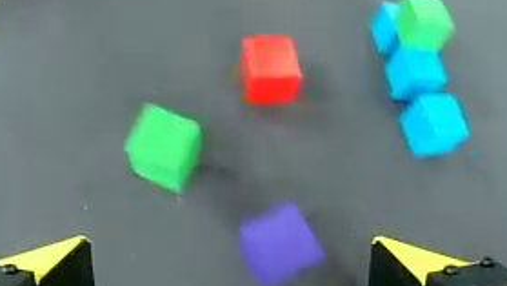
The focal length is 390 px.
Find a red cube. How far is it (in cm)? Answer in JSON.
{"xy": [271, 68], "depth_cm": 22.7}
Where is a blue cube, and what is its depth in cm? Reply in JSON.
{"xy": [433, 121], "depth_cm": 21.9}
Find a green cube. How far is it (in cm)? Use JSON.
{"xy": [424, 17], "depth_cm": 23.0}
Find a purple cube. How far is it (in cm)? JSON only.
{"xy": [278, 241], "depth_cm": 16.9}
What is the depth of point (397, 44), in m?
0.273
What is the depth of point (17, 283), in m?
0.064
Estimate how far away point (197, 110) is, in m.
0.240
